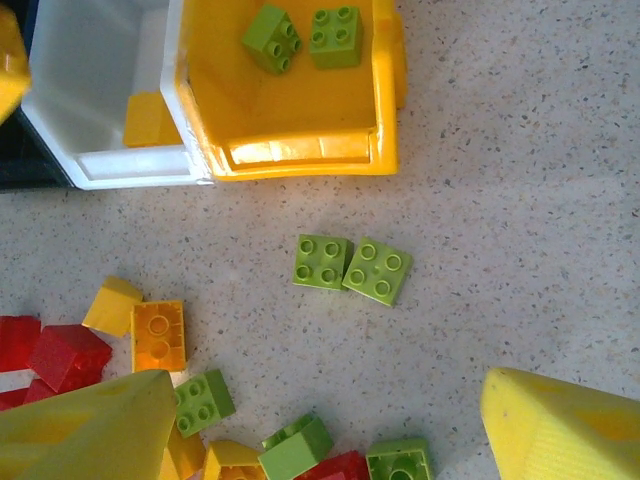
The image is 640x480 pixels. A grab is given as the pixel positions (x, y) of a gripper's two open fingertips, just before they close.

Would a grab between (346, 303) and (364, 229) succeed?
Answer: Yes

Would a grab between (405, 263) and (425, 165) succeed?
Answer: No

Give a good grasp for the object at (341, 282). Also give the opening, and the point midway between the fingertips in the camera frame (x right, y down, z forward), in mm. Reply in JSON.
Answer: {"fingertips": [[344, 310], [363, 222]], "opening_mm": 56, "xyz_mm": [20, 14, 246]}

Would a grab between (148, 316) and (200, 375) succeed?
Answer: No

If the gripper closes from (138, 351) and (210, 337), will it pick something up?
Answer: Yes

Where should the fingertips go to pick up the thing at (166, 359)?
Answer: [[164, 291], [175, 384]]

